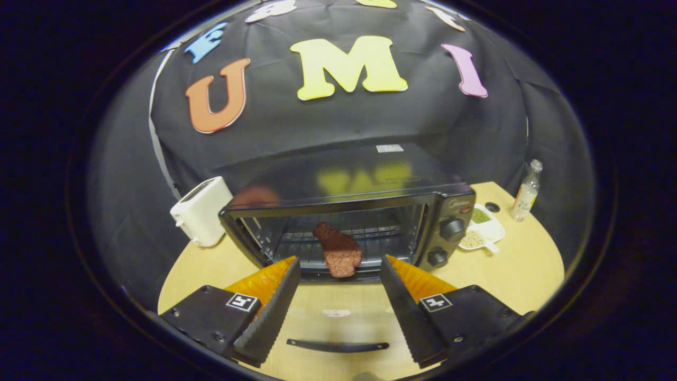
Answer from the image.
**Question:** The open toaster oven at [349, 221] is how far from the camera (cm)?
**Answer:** 35.3 cm or so.

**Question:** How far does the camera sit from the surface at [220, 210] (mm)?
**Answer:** It's about 192 mm away.

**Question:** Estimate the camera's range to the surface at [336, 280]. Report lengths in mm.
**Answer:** The surface at [336, 280] sits about 252 mm away.

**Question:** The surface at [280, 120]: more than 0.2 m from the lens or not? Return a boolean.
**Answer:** True

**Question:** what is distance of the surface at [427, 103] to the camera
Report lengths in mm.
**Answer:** That's 446 mm.

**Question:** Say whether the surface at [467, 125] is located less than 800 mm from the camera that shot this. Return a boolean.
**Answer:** True

